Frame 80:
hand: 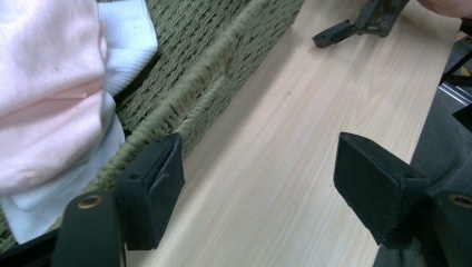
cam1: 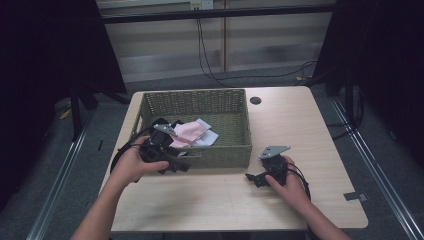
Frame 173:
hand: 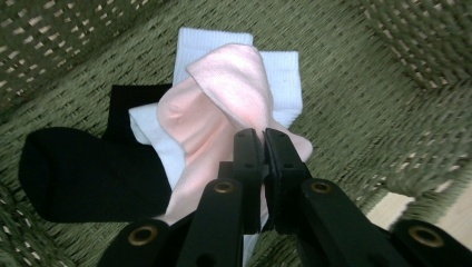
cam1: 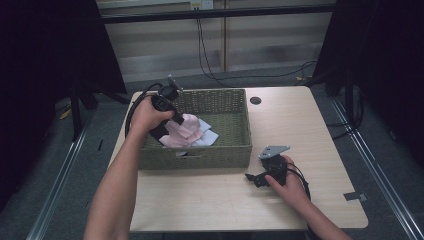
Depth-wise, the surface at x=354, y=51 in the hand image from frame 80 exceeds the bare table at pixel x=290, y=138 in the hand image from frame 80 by 47 millimeters.
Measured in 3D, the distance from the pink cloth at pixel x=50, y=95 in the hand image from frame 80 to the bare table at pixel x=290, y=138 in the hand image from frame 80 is 193 millimeters.
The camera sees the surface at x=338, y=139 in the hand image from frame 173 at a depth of 247 millimeters.
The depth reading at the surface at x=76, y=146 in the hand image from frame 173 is 194 millimeters.
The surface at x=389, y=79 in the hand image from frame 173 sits 262 millimeters from the camera.
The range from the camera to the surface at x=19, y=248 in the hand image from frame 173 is 164 millimeters.
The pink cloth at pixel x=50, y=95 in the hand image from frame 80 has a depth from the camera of 149 millimeters.
